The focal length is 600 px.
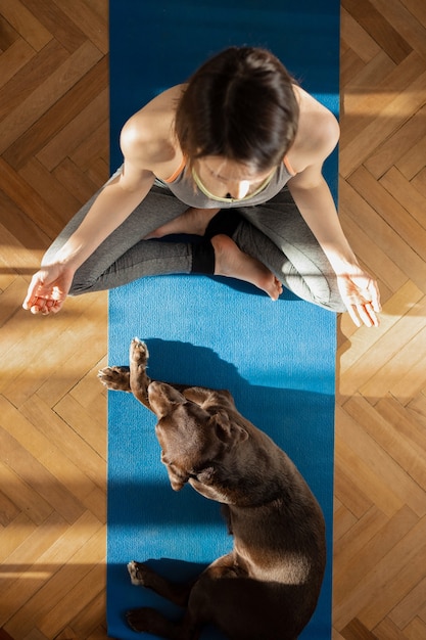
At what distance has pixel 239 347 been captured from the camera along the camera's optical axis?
7.61 feet

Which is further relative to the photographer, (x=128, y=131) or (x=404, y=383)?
(x=404, y=383)

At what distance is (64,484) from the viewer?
2.31 m

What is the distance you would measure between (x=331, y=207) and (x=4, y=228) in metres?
1.26

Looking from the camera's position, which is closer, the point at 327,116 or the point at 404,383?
the point at 327,116

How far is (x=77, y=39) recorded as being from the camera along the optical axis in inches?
91.3

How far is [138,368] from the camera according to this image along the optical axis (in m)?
2.19

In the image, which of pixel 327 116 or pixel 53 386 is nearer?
pixel 327 116

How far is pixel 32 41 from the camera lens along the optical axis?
2.31 metres

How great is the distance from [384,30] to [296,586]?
209cm

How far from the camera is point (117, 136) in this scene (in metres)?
2.30

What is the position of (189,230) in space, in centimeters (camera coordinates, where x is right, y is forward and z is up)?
(-9, 225, 34)

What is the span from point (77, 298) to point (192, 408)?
81 cm

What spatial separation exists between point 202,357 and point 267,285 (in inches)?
14.6

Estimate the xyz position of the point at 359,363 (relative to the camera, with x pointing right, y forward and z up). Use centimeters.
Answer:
(58, 236, -17)

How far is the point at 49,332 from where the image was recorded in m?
2.31

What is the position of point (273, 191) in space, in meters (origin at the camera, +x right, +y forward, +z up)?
(0.17, 1.71, 0.37)

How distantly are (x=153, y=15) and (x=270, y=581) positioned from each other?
82.3 inches

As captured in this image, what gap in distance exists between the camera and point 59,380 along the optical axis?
232 cm

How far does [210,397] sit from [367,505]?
32.6 inches

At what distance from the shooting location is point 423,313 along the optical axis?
2.37 meters
